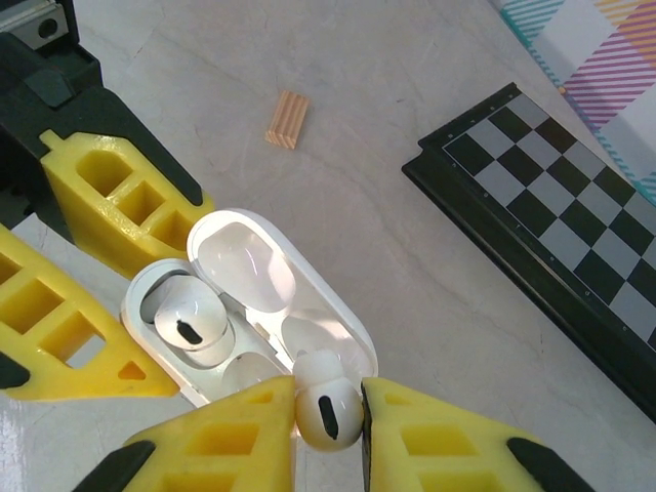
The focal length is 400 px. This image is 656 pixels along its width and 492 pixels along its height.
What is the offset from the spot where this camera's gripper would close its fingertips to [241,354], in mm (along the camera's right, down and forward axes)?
(-22, -8, 8)

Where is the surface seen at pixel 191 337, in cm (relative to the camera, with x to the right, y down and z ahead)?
(-2.9, 2.0, 8.8)

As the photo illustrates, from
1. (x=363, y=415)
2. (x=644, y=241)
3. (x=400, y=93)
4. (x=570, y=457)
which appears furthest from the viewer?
(x=400, y=93)

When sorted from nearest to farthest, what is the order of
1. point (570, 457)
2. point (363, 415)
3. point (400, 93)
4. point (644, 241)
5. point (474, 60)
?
point (363, 415)
point (570, 457)
point (644, 241)
point (400, 93)
point (474, 60)

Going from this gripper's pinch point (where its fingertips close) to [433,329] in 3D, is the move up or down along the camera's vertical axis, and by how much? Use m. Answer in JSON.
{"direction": "down", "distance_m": 0.033}

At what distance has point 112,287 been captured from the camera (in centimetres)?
28.9

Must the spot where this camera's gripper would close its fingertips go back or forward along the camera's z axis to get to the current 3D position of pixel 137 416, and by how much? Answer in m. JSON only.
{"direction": "forward", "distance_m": 0.163}

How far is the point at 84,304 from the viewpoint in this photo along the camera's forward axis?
3.69 inches

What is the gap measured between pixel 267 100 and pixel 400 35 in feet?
0.76

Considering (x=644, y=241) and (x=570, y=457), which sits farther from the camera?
(x=644, y=241)

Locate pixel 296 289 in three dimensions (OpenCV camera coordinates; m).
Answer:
(-0.006, 0.010, 0.096)

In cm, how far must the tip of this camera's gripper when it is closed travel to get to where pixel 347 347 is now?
1.4

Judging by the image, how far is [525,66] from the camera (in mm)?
565

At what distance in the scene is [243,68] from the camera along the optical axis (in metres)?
0.43

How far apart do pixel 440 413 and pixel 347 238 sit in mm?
288

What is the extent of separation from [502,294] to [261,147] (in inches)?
10.37

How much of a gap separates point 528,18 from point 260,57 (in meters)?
0.45

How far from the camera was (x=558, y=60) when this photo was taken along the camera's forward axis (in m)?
0.58

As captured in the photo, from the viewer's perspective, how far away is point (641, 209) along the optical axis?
16.12 inches

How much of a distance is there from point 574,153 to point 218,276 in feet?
1.49

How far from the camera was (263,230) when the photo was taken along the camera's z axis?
92mm

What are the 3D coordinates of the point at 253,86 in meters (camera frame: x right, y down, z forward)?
(-0.072, -0.167, 0.416)

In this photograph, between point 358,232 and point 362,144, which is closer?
point 358,232

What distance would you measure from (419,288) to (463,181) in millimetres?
107

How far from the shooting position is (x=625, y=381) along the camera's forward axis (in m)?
0.35

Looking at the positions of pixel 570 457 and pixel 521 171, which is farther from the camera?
pixel 521 171

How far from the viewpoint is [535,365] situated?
0.34 m
